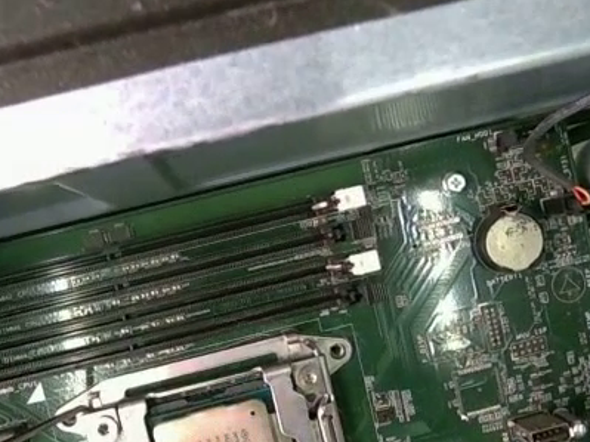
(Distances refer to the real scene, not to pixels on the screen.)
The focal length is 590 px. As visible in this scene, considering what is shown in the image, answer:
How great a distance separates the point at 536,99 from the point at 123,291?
14.4 centimetres

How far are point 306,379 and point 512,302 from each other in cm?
7.7

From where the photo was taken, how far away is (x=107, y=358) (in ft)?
0.621

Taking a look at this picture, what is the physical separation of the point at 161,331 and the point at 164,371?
1.4 centimetres

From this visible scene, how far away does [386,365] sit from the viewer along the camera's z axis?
20.2 cm

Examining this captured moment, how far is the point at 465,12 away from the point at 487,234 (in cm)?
16.1

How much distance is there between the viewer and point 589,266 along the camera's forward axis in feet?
0.698

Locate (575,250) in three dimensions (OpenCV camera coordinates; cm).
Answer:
(9.8, 1.1, 21.2)

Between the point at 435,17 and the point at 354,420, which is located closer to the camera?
the point at 435,17

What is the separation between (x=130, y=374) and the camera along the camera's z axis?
190 mm

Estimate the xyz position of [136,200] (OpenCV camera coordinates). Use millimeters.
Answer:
(-48, -6, 174)

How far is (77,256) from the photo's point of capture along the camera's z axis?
190mm

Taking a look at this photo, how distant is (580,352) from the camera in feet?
0.693

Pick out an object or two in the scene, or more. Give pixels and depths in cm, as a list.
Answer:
- cpu cover (311,402): 19.5 cm
- coin battery (506,240): 20.3 cm

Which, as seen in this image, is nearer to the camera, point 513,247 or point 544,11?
point 544,11

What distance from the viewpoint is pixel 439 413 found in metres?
0.204

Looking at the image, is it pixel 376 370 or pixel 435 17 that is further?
pixel 376 370

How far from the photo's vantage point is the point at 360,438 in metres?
0.200
